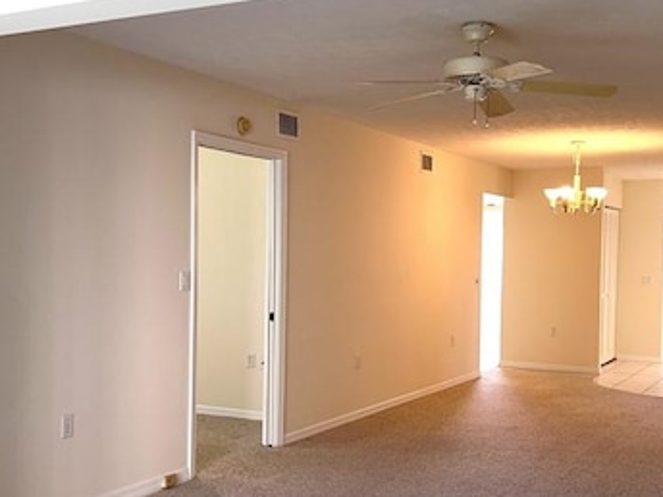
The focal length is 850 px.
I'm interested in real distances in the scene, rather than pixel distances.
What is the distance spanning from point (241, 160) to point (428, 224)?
197 centimetres

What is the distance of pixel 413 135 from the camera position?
23.3 feet

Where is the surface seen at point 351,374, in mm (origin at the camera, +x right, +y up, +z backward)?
(161, -993, -6647)

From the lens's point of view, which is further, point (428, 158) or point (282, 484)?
point (428, 158)

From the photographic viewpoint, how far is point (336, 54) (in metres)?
4.42

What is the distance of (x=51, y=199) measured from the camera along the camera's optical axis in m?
4.17

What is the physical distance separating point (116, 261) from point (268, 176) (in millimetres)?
1520

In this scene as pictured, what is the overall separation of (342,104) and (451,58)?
151 centimetres

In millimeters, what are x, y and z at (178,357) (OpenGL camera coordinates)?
(-885, -633, -4950)

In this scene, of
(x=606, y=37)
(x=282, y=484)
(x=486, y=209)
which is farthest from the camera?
(x=486, y=209)

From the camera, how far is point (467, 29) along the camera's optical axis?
3.82 meters

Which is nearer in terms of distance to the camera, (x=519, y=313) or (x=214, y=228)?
(x=214, y=228)

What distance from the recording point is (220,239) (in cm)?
686

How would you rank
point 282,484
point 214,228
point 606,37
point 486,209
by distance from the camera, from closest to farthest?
1. point 606,37
2. point 282,484
3. point 214,228
4. point 486,209

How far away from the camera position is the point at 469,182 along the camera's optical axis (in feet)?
28.5

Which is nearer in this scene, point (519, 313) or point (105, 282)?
point (105, 282)

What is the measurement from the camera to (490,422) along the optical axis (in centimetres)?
669

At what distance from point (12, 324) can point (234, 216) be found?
292cm

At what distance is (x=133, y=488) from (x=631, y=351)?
312 inches

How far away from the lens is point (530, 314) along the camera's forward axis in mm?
9877

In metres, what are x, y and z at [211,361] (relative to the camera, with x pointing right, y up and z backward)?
(-0.97, -0.91, -6.86)

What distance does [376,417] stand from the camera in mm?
6819

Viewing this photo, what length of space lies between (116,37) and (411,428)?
11.9ft
